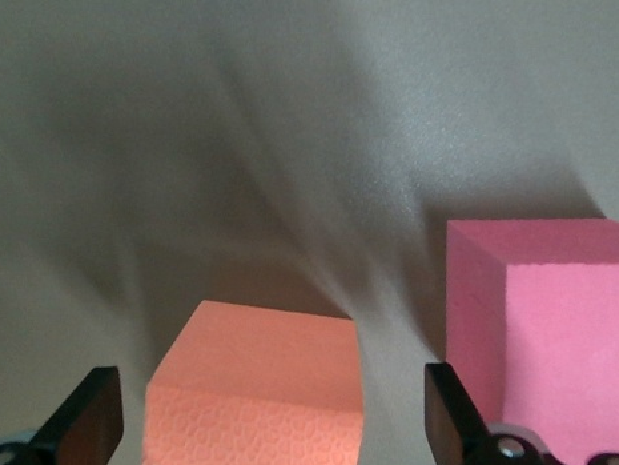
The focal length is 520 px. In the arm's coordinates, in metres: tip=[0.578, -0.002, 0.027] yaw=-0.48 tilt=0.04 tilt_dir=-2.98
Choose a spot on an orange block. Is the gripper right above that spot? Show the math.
Orange block: at (257, 393)
Where the gripper would land: (274, 370)
Offset right in the image ≈ -0.002 m
Offset up in the image ≈ 0.007 m (as if seen from straight overhead; perspective puts the point's pixel below the landing spot)
Image right, in the arm's axes = (cos(yaw), sin(yaw)) = (cos(-0.48), sin(-0.48)) = (0.887, -0.462)
Image up, in the arm's axes = (-sin(yaw), cos(yaw)) = (0.462, 0.887)
Move = offset right * image right + offset up * image up = -0.002 * (0.887, -0.462) + 0.007 * (0.462, 0.887) = (0.001, 0.007) m
New position = tip + move = (0.578, -0.002) + (0.001, 0.007) = (0.579, 0.005) m
Length of the move = sqrt(0.001^2 + 0.007^2) = 0.007 m
Lined up (within 0.02 m)? 0.007 < 0.02, so yes
